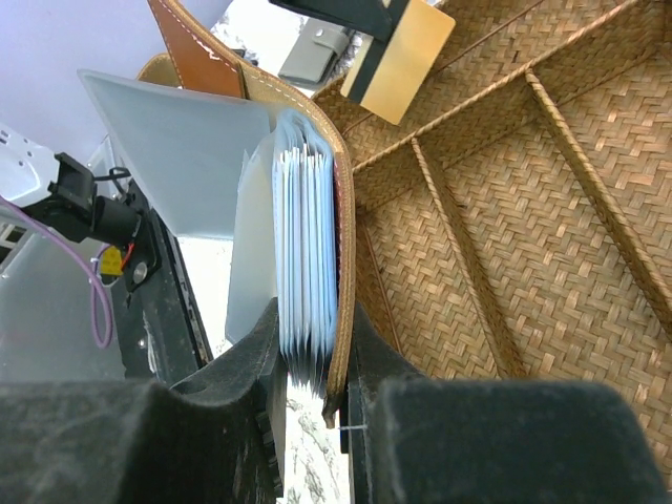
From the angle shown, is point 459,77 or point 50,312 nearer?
point 459,77

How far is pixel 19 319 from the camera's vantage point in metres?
0.781

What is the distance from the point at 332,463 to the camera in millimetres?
331

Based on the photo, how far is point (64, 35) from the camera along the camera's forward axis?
64.6cm

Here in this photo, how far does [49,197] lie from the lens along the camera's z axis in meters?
0.485

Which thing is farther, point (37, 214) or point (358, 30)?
point (37, 214)

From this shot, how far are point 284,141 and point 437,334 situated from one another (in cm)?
23.9

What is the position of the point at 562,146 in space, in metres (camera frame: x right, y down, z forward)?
(0.153, -0.075, 0.281)

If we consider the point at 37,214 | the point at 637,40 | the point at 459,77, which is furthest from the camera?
the point at 37,214

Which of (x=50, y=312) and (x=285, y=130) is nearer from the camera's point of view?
(x=285, y=130)

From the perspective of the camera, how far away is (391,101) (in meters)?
0.324

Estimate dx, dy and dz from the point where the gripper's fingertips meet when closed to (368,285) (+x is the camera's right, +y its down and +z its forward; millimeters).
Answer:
(29, 5, 191)

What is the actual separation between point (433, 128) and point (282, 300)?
239mm

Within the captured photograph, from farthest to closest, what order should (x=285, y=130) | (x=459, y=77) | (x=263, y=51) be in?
(x=263, y=51), (x=459, y=77), (x=285, y=130)

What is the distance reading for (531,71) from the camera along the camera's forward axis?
0.268 m

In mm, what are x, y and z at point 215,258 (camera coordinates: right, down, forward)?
(-148, 4, 493)

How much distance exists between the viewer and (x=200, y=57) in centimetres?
12.3

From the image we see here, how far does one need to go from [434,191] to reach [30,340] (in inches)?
30.82

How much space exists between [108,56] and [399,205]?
0.626 metres

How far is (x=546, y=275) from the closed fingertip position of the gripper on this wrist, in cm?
19.7

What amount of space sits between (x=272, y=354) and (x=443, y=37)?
0.278m

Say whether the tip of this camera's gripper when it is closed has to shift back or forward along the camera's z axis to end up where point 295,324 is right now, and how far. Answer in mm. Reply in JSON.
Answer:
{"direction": "back", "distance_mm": 52}

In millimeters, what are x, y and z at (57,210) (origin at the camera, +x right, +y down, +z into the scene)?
(-346, -55, 499)

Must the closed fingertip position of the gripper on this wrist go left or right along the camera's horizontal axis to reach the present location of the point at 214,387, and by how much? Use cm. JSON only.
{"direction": "left", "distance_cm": 1.7}

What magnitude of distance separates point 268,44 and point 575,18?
1.271 feet

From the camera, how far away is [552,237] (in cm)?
28.4

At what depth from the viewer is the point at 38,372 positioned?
2.207 ft
